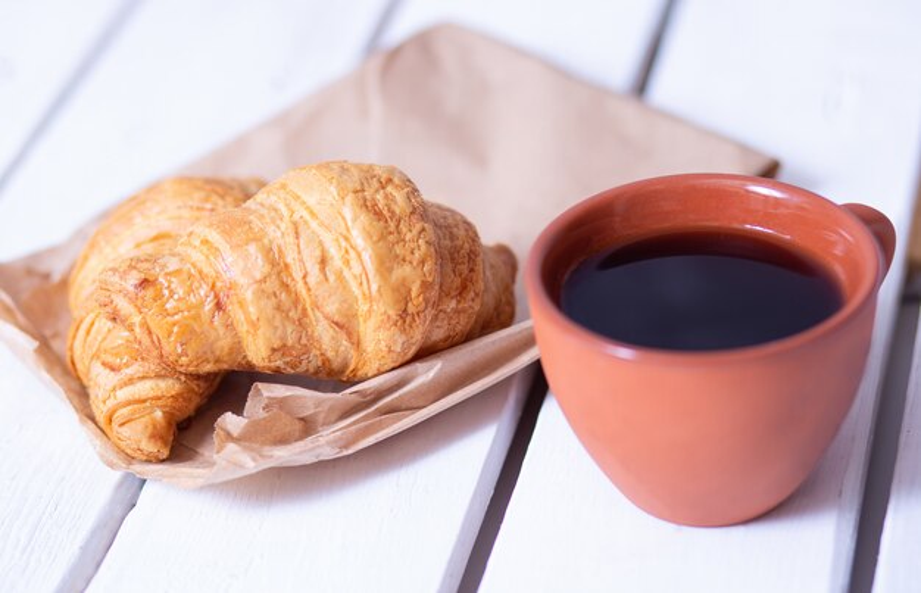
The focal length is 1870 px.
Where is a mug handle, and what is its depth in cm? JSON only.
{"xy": [877, 231], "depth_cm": 46.8}
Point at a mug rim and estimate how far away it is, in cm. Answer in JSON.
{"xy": [695, 355], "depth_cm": 42.2}
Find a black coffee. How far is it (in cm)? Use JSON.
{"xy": [699, 293], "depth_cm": 45.5}
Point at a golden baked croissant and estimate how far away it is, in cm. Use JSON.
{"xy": [317, 280], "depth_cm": 49.7}
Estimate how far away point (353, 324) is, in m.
0.50
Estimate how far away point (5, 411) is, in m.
0.55
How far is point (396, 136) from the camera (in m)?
0.64
